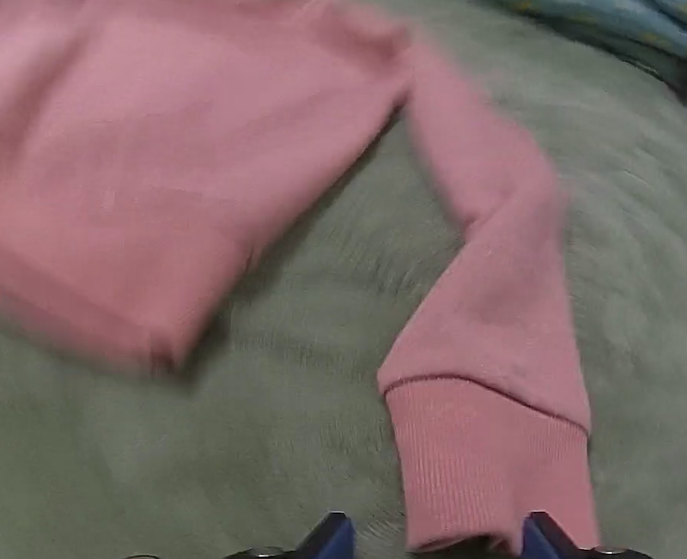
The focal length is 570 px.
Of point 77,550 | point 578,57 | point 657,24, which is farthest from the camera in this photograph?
point 657,24

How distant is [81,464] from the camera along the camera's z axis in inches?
5.23

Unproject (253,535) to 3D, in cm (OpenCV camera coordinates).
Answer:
(-2.4, 6.2, 13.0)

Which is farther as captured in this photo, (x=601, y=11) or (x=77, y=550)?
(x=601, y=11)

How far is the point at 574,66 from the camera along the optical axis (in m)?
0.712

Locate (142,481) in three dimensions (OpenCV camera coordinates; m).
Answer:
(-0.053, 0.049, 0.133)

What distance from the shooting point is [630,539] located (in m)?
0.154

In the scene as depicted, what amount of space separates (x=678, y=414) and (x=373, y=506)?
15.3 cm

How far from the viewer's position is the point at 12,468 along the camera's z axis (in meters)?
0.127

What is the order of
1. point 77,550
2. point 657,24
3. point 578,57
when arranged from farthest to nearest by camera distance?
point 657,24
point 578,57
point 77,550

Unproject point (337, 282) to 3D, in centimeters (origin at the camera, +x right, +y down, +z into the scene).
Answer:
(-0.2, 0.1, 21.3)

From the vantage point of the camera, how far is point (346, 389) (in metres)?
0.174

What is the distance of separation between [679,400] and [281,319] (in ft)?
0.584

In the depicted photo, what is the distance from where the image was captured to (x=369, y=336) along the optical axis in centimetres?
19.5

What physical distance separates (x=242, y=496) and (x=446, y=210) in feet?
0.594

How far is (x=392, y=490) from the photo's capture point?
0.151 m

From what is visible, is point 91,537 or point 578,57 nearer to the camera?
point 91,537

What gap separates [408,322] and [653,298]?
0.557 ft

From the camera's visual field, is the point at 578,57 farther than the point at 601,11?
No

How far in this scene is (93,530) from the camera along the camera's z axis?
0.119m

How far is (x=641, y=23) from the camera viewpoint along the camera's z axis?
39.64 inches

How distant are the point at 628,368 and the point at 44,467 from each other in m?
0.228

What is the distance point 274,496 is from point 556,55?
0.768 metres
